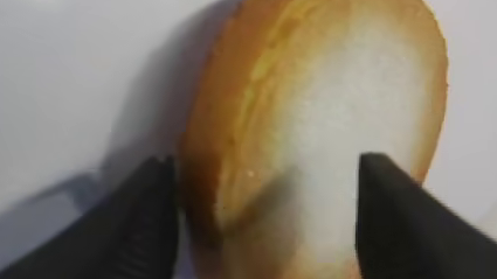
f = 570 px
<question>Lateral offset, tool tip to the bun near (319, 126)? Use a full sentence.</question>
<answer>To be in line with the bun near (319, 126), the fingertips should slide 1.2 centimeters to the right.</answer>
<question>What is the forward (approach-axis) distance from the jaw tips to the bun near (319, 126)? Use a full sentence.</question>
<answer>Along the tool axis, the bun near (319, 126) sits beyond the tool tip by 1.0 centimeters.</answer>
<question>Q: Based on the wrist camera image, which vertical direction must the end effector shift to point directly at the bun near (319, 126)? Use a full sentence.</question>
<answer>Going by the hand-eye camera, the hand must shift toward the bun near (319, 126) up.</answer>
